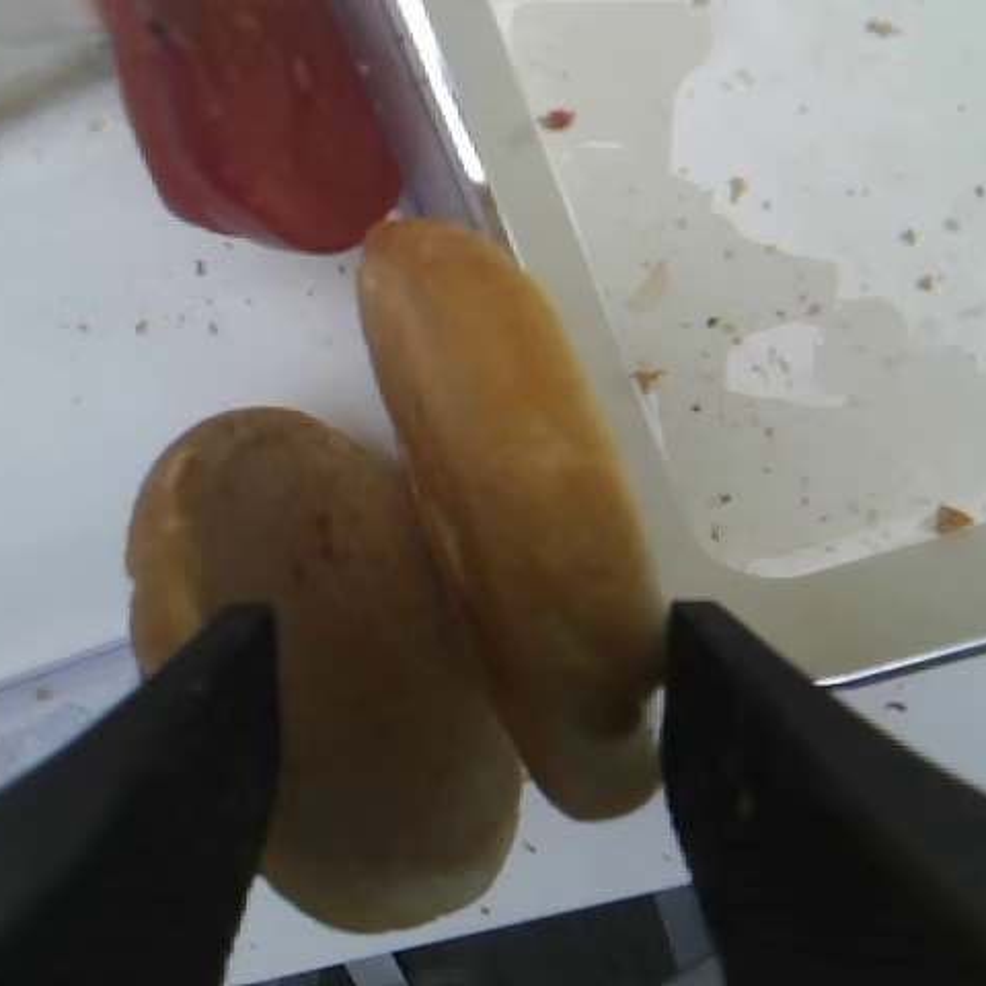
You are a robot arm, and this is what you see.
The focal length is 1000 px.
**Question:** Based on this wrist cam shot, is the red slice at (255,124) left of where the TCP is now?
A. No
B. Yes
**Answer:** B.

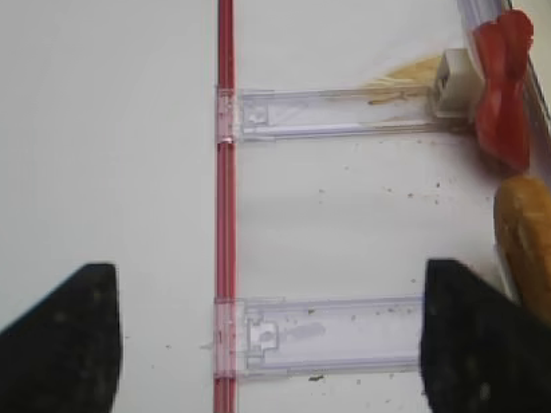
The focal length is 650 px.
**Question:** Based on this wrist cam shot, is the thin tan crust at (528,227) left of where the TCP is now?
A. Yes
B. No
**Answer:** B.

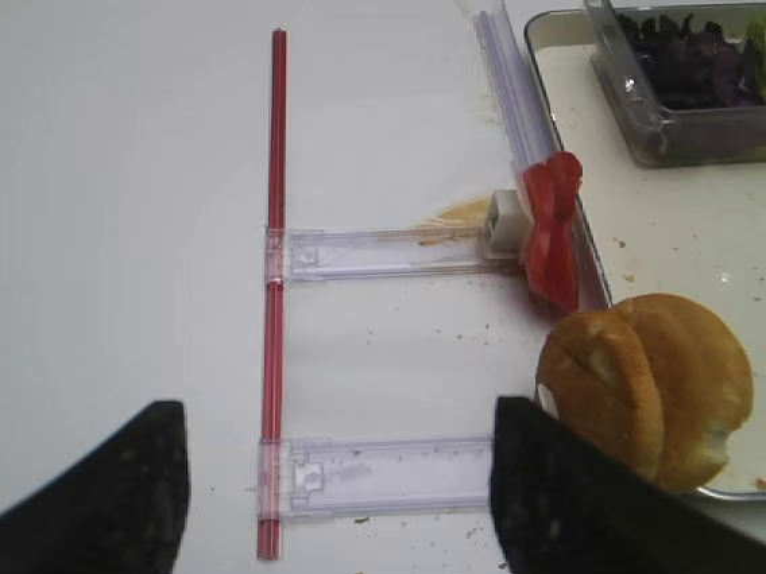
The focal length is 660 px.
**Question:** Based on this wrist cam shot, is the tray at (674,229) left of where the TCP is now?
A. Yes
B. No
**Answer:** B.

